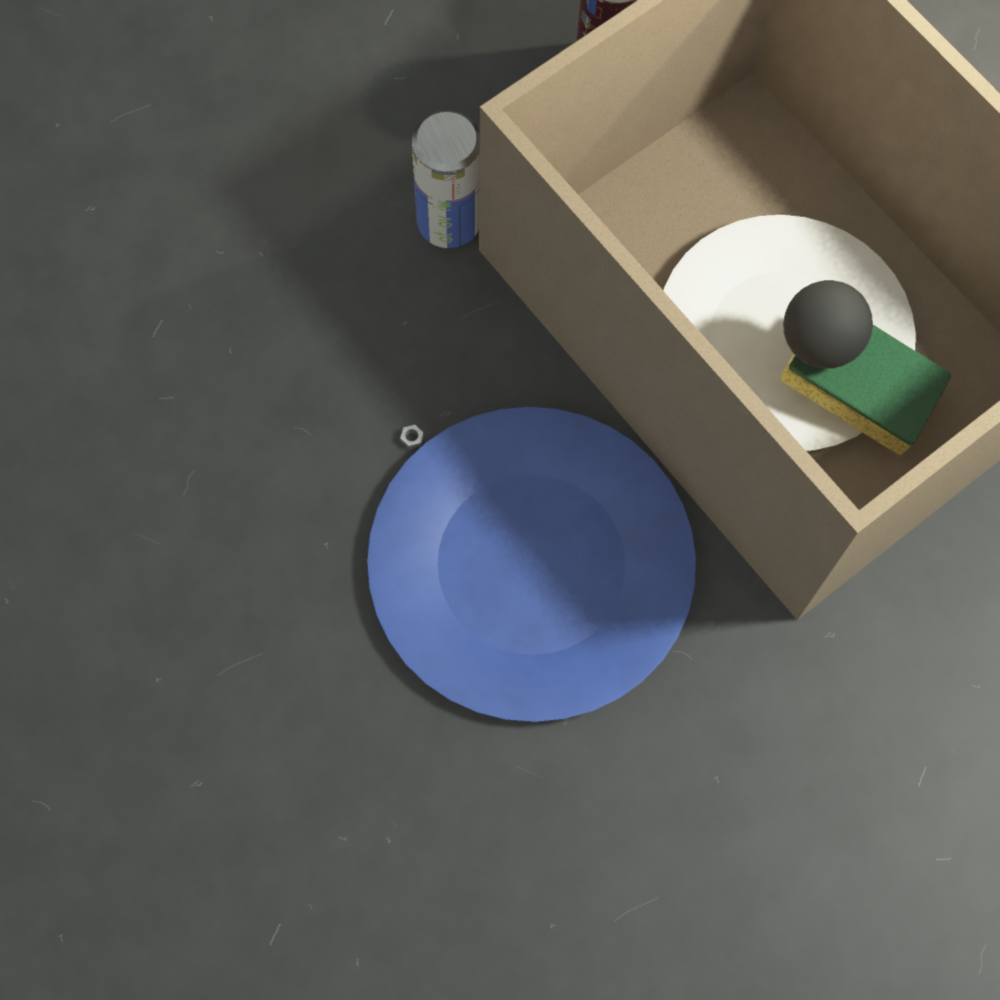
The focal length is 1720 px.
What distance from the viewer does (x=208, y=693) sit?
1299mm

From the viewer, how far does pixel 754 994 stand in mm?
1234

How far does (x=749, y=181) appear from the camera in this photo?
4.736 feet

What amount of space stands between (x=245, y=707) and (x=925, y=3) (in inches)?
33.26

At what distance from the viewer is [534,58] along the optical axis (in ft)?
4.865

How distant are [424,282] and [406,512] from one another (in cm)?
20.4

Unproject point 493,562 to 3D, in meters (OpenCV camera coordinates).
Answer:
(-0.005, 0.048, 1.331)

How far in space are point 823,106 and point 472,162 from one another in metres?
0.315

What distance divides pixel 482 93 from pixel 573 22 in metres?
0.107

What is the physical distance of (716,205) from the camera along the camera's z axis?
4.711 ft

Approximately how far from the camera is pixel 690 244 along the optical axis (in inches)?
56.05

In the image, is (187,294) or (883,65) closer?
(883,65)

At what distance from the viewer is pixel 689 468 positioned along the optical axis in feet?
4.320

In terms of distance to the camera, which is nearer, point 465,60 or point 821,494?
point 821,494

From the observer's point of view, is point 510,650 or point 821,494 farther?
point 510,650

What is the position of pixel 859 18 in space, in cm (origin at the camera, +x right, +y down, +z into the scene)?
(27.0, -36.2, 129.2)

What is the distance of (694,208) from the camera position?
1.435m
